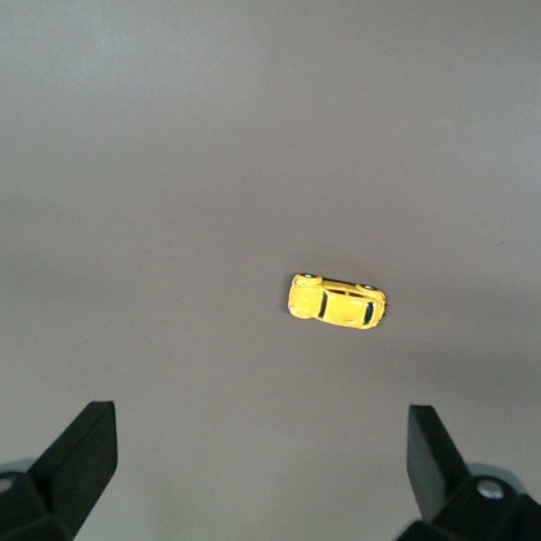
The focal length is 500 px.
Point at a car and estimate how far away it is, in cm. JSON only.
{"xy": [336, 301], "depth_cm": 52.6}
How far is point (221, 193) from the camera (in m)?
0.544
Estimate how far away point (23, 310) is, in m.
0.572
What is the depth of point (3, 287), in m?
0.568
